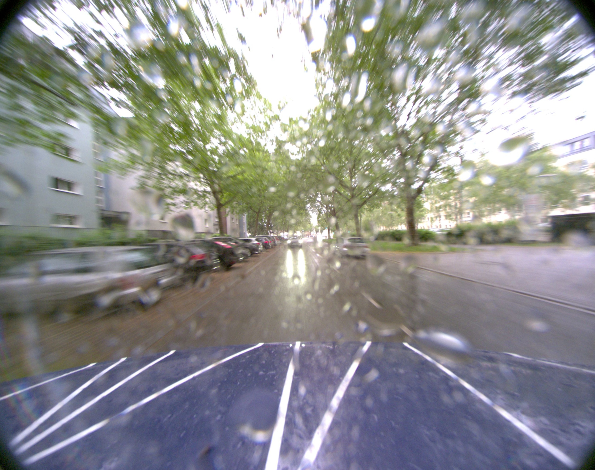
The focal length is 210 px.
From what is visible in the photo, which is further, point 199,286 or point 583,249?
point 583,249

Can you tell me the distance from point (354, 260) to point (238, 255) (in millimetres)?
6296

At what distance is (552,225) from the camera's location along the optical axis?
13908mm

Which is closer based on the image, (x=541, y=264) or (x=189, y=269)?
(x=189, y=269)

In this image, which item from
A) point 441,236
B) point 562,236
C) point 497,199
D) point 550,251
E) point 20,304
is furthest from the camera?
point 497,199

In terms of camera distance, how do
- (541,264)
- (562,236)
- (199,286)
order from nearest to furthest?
(199,286)
(541,264)
(562,236)

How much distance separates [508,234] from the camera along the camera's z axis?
15.3 m

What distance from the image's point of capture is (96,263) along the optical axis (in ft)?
13.6

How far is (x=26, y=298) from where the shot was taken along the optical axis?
390 centimetres

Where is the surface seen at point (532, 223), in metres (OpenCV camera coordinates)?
(15.18, -0.87, 13.57)

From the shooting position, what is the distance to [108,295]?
3995 millimetres

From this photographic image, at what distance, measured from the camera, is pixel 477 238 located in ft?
53.9

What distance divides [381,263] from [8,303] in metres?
12.0

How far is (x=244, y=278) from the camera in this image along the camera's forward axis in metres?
8.49

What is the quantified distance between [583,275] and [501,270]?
5.75ft

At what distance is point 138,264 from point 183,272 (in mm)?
1674

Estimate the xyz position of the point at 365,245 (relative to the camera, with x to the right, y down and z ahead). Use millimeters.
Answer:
(3746, 456, 11710)

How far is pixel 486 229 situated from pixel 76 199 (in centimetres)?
3236

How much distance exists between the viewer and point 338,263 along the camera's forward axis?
37.9ft

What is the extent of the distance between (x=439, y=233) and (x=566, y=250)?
36.6 feet

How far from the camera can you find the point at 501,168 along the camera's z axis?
86.3 feet

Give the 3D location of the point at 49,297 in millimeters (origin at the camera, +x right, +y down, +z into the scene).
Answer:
(-4673, 1122, 3925)

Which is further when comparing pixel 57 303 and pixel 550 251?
pixel 550 251
